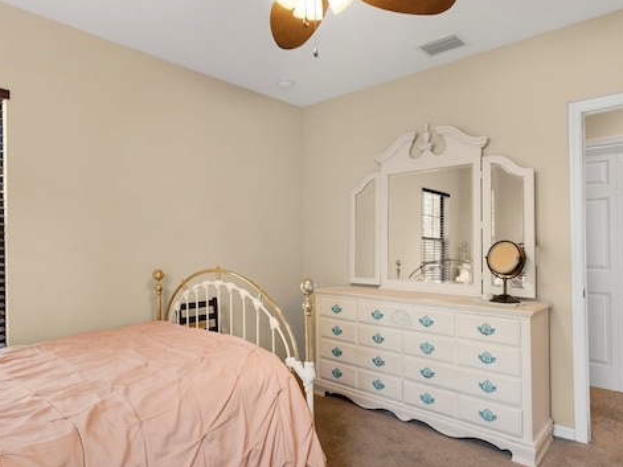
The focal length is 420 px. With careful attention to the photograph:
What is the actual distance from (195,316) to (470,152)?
231 cm

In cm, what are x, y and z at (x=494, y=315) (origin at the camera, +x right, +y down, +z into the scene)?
(105, 48, 246)

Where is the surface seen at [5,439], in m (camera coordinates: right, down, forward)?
(-0.84, 0.57, 1.09)

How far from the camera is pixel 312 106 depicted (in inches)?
157

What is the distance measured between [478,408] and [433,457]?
397 millimetres

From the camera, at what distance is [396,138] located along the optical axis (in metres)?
3.40

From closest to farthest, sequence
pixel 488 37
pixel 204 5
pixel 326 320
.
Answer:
1. pixel 204 5
2. pixel 488 37
3. pixel 326 320

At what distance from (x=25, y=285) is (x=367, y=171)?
2.59 m

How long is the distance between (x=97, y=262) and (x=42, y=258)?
31 cm

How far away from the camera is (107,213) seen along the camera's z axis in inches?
102

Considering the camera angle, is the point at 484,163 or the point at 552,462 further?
the point at 484,163

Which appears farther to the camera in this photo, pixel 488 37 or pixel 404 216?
pixel 404 216

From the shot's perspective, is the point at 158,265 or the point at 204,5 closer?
the point at 204,5

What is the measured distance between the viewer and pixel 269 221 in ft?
12.1

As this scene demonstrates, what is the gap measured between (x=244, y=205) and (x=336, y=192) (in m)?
0.86

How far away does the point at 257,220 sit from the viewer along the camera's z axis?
3.58 m

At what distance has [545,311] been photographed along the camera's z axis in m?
2.61

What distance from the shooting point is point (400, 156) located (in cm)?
334

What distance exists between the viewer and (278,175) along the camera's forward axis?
3.79 m

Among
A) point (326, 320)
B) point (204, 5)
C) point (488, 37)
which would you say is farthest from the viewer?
point (326, 320)

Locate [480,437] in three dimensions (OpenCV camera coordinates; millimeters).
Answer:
(988, 1197, 2485)

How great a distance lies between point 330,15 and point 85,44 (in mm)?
1511

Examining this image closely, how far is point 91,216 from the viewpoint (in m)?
2.52
